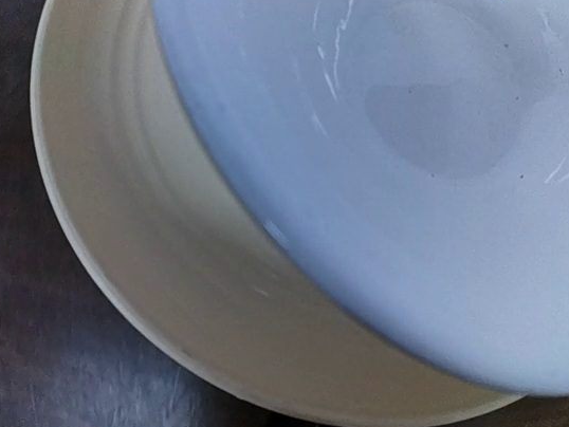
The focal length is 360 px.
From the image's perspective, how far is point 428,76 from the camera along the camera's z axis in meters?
0.09

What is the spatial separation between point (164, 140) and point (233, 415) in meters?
0.08

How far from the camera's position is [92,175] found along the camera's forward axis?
7.5 cm

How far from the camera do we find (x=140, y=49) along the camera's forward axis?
87mm

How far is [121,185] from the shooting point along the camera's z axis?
0.08 metres

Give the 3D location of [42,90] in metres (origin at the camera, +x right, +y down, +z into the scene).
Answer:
(-0.058, -0.029, 0.068)

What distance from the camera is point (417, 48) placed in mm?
95

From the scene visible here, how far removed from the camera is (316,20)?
9.2cm

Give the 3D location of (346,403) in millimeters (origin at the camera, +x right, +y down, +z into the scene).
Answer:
(14, 43, 73)

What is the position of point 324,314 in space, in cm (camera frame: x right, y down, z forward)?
(1.0, 2.5, 8.6)

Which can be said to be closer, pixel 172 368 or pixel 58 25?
pixel 58 25

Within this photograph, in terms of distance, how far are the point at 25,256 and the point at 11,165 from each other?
0.03m

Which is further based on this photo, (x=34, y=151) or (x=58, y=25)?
(x=34, y=151)

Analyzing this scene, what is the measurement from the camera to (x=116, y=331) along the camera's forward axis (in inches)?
3.73

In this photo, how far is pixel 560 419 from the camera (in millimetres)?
95

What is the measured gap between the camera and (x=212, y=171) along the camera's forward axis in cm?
9.0

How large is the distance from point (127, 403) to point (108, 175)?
0.229 feet

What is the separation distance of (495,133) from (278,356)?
86 mm

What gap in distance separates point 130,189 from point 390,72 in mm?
77

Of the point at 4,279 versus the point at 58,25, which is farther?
the point at 4,279

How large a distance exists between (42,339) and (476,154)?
0.15 metres
